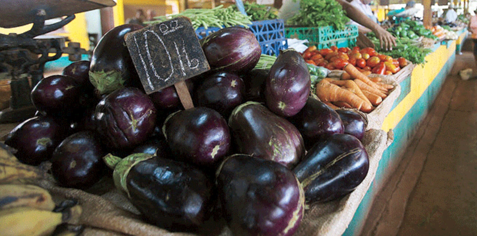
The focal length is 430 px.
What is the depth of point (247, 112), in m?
0.875
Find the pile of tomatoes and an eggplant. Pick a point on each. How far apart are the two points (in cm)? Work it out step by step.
Pile of tomatoes: at (355, 59), depth ≈ 198.8 cm
Eggplant: at (164, 190), depth ≈ 76.8 cm
Difference in the image plane ≈ 77.9 cm
Depth difference = 198.8 − 76.8 = 122.0 cm
Total distance = √(difference in the image plane² + depth difference²) = √(77.9² + 122.0²) = 144.7 cm
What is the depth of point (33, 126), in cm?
92.9
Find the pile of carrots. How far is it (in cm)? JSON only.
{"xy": [353, 90], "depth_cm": 152.9}
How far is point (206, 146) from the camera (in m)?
0.813
